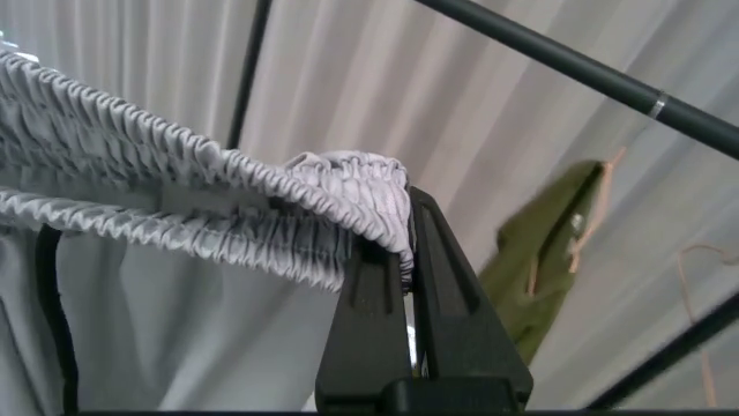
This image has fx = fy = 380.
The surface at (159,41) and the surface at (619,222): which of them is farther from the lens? The surface at (159,41) is further.
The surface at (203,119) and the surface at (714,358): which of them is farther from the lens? The surface at (203,119) is further.
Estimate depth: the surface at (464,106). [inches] Looks like 43.2 in.
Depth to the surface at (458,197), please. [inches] I'd estimate 47.4 in.
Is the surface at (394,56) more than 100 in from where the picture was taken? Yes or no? No.
